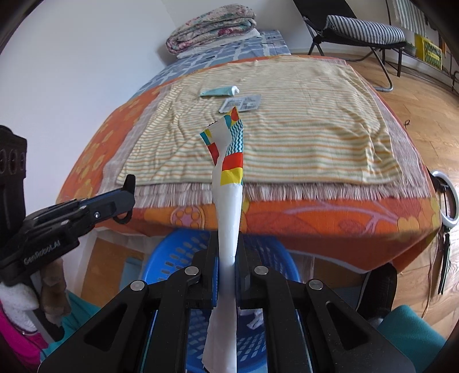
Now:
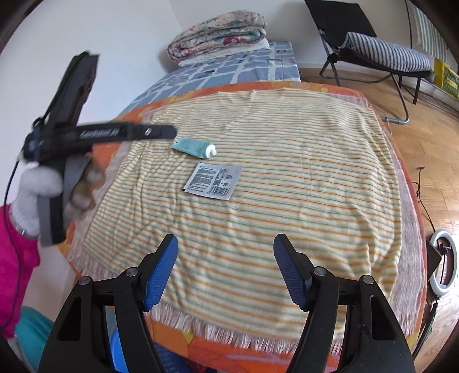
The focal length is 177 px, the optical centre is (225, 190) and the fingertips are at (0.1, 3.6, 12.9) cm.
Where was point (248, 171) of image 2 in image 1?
[266, 97]
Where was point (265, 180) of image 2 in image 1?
[279, 100]
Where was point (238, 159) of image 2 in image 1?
[256, 93]
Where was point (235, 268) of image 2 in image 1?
[273, 141]
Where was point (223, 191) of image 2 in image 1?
[251, 107]
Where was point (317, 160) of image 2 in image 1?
[312, 89]
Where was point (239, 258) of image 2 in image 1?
[274, 135]
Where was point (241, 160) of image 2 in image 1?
[258, 93]
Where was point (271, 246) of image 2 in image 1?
[295, 126]
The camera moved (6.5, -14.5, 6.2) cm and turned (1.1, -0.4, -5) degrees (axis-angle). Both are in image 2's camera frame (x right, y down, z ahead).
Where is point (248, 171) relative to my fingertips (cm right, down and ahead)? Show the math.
Same point in image 1: (266, 97)
Lens distortion: too large to triangulate
Depth ≈ 25.3 cm
Right of the camera ≈ 3.3 cm
Down from the camera ≈ -2.9 cm
Offset = (right, down, depth) - fingertips = (3.3, -2.9, 25.3) - (0.1, 3.6, 12.9) = (3.2, -6.5, 12.4) cm
Between the fingers? no
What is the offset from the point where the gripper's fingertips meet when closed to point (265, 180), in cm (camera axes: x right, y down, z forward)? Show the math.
Same point in image 1: (279, 100)
Lens distortion: too large to triangulate
Depth ≈ 23.6 cm
Right of the camera = (x - centre x) * depth / focal length = (265 - 225) * 23.6 / 177 = 5.3 cm
Down from the camera = (y - centre y) * depth / focal length = (180 - 190) * 23.6 / 177 = -1.3 cm
Offset = (right, down, depth) - fingertips = (5.3, -1.3, 23.6) - (0.1, 3.6, 12.9) = (5.2, -4.9, 10.7) cm
Between the fingers? no
